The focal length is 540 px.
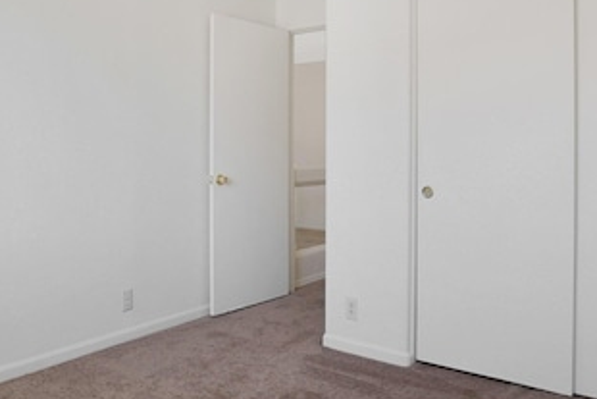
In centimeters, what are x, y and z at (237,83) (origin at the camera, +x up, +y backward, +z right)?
(82, -376, -42)

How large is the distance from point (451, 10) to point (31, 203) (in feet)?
7.69

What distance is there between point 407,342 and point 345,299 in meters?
0.41

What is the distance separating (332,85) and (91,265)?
169 cm

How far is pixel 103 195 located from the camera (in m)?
3.11

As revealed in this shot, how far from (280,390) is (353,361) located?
53cm

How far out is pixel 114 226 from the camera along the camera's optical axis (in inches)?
125

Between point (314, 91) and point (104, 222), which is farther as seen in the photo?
point (314, 91)

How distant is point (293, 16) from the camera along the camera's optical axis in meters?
4.09

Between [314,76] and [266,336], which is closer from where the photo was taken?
[266,336]

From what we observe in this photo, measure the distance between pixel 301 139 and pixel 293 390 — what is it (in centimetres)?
493

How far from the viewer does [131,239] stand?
327cm

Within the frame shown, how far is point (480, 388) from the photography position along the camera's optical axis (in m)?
2.61

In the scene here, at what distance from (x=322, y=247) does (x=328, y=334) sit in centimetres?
185

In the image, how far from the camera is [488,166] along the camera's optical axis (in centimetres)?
262

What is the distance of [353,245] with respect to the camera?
3054 mm

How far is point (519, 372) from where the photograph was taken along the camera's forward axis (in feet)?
8.59

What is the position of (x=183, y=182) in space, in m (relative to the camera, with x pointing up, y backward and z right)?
(0.12, -3.58, -0.75)

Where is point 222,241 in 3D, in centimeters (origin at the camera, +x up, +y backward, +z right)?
(-28, -372, -51)

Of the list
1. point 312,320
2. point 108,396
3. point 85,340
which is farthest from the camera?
point 312,320

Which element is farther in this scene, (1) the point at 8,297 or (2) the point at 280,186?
(2) the point at 280,186

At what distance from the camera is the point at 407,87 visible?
2804 mm

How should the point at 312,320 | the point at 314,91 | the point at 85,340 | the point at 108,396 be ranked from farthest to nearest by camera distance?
the point at 314,91, the point at 312,320, the point at 85,340, the point at 108,396
